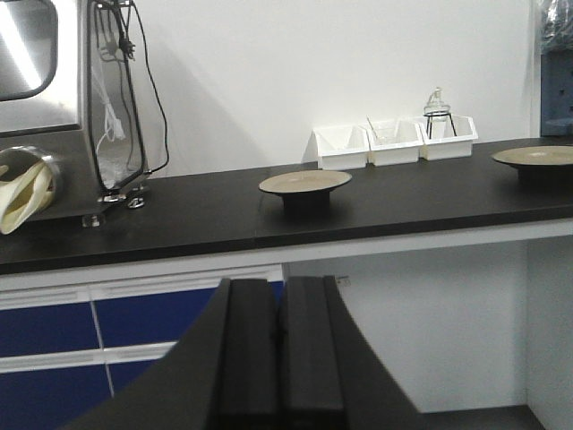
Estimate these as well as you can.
Can you tell how far the steel appliance at (54, 99) is from the camera? (in centimetres) Use a full sentence.
The camera sees the steel appliance at (54, 99) at a depth of 98 cm.
Can you tell how far the spot at (495, 108) is from the camera? (in centimetres) Use a full sentence.
The camera sees the spot at (495, 108) at a depth of 150 cm.
Can you tell how far the spot at (85, 392) is from the camera? (in centimetres) Use a full sentence.
The camera sees the spot at (85, 392) at a depth of 95 cm.
Can you tell how far the spot at (286, 394) is from the camera? (in centimetres) Use a full sentence.
The camera sees the spot at (286, 394) at a depth of 7 cm.
